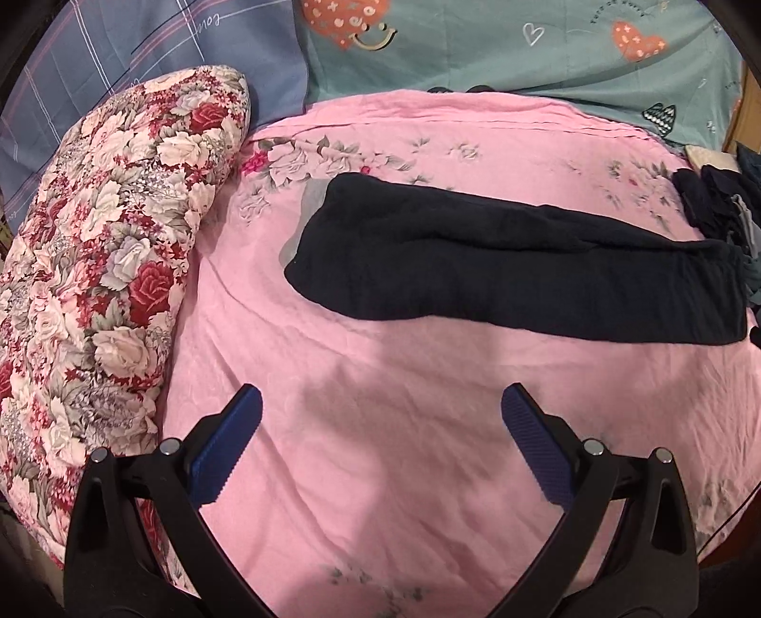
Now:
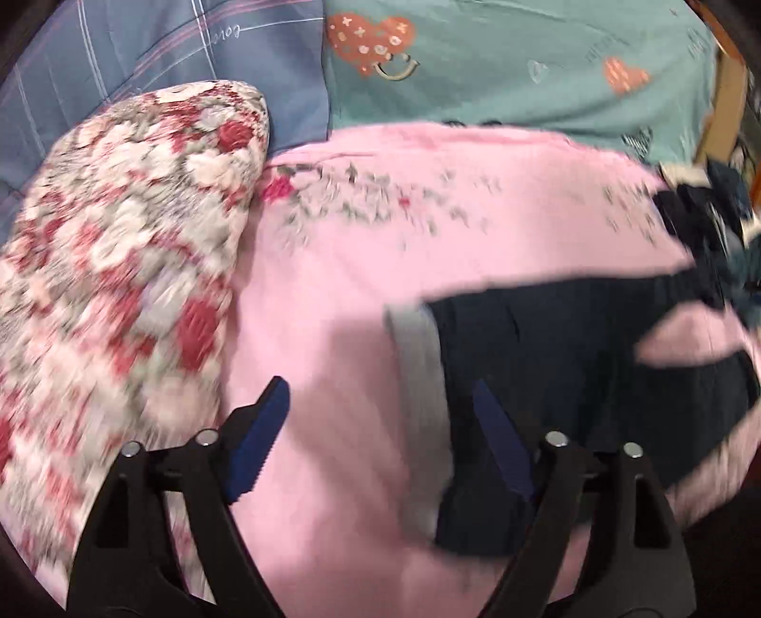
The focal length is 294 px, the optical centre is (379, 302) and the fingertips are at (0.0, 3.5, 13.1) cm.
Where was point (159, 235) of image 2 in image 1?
[127, 210]
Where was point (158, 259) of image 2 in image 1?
[123, 230]
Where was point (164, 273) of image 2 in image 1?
[127, 241]
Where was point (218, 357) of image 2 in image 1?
[170, 312]
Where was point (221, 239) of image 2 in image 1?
[181, 211]
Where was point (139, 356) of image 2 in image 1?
[98, 309]
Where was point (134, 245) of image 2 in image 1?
[109, 219]
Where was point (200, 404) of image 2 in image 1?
[145, 347]
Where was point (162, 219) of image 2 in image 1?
[133, 196]
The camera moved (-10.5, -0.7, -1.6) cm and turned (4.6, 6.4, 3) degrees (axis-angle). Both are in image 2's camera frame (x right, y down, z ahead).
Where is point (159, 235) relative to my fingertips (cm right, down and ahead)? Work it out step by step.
In image 1: (127, 210)
Lens distortion: too large to triangulate
Estimated depth ≈ 22.0 cm
Right of the camera ≈ -21.5 cm
Down from the camera ≈ -6.5 cm
From the fingertips = (right, down, depth) - fingertips = (-21.5, -6.5, 22.0) - (0.0, 3.5, 13.1) = (-21.5, -10.0, 8.9) cm
Would the fingertips close on that exact spot? no
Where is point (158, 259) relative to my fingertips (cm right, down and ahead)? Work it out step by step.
In image 1: (123, 230)
Lens distortion: too large to triangulate
Estimated depth ≈ 21.1 cm
Right of the camera ≈ -20.4 cm
Down from the camera ≈ -4.0 cm
From the fingertips = (right, down, depth) - fingertips = (-20.4, -4.0, 21.1) - (0.0, 3.5, 13.1) = (-20.4, -7.5, 8.0) cm
Would the fingertips close on that exact spot? no
